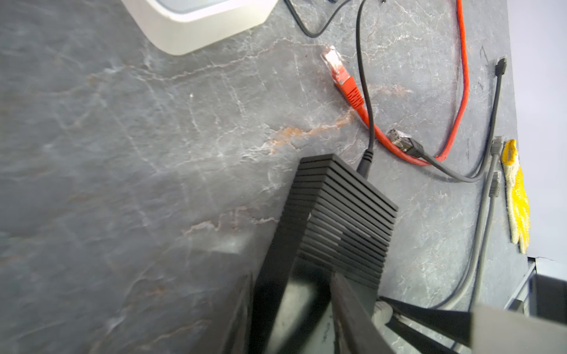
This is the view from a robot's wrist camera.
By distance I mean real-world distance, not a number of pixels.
how far away is point (308, 186) from point (463, 124)
29.8 cm
how far away is point (504, 147) from point (148, 300)
58.7 cm
how far away is point (121, 128) from point (236, 39)
6.9 cm
what is distance of point (121, 128) to the camera
7.8 cm
What's the distance to point (463, 124) from the camera position?
27.7 cm
which is deeper point (148, 300) or point (504, 147)
point (504, 147)
Point (416, 119) farther than point (308, 186) by?
10.0 cm
how far away is point (236, 39) from the camera in this shot
10.5 cm
